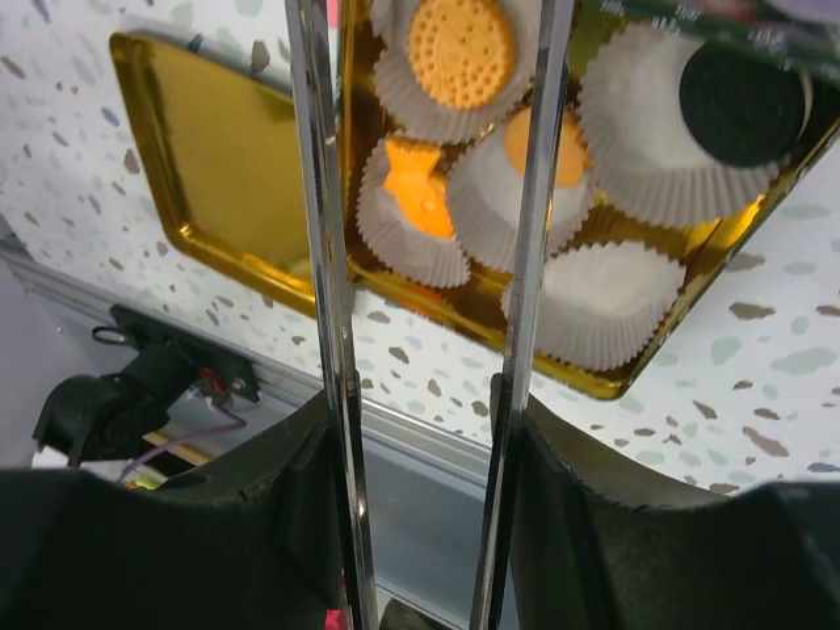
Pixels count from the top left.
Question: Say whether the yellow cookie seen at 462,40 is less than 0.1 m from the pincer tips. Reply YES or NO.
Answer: NO

